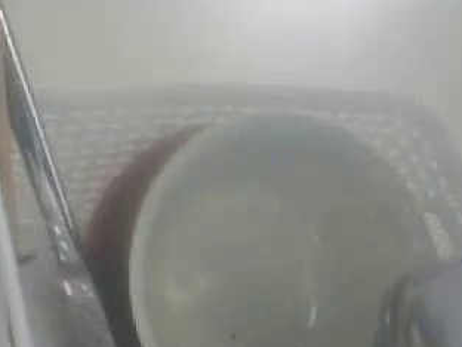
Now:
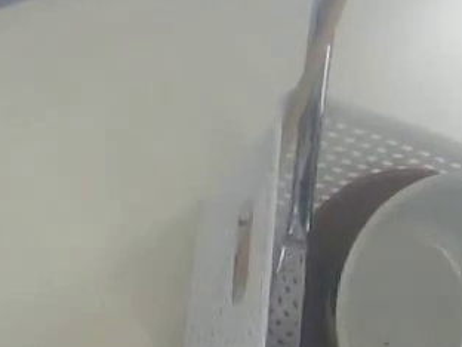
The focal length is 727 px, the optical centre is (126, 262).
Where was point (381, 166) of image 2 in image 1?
[149, 139]
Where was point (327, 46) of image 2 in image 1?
[9, 27]
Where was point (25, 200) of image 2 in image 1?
out of view
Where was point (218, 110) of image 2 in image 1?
out of view
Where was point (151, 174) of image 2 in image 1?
out of view
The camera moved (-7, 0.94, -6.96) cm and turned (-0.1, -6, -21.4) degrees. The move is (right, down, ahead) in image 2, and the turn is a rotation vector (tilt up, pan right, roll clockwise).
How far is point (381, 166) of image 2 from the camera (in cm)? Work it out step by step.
Match in image 1: (149, 139)
Lens distortion: small
With the camera's turn undone = (149, 139) rotated by (0.1, 6, 21.4) degrees = (268, 168)
Shift in x = 268 − 381 = -113 px
Pixels from centre = 268 − 126 = 142 px
Depth = (focal length × move right − pixels from centre × move ahead) / shift = (727 × (-7) − 142 × (-6.96)) / (-113) = (-5089 − (-988.32)) / (-113) = -4100.68 / (-113) = 36.3 cm
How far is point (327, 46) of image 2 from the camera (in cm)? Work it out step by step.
Match in image 1: (9, 27)
Lens distortion: small
With the camera's turn undone = (9, 27) rotated by (0.1, 6, 21.4) degrees = (178, 14)
Shift in x = 178 − 327 = -149 px
Pixels from centre = 178 − 126 = 52 px
Depth = (focal length × move right − pixels from centre × move ahead) / shift = (727 × (-7) − 52 × (-6.96)) / (-149) = (-5089 − (-361.92)) / (-149) = -4727.08 / (-149) = 31.7 cm
